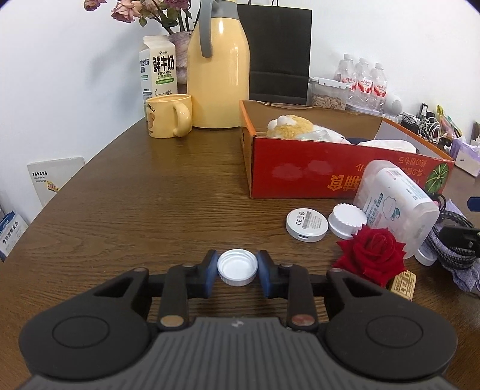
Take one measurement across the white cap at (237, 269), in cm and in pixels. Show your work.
Actual size ≈ 2.5 cm
Edges: (237, 248), (237, 286)
Size in pixels = 286 - 248 = 38 px
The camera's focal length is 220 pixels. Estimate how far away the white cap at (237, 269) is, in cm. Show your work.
Depth = focal length × actual size / size in pixels = 220 × 2.5 / 38 = 14.5 cm
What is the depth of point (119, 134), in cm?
72.0
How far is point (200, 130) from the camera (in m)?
0.461
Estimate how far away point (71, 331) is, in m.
0.043
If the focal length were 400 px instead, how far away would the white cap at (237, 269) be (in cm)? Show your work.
Depth = focal length × actual size / size in pixels = 400 × 2.5 / 38 = 26.3 cm
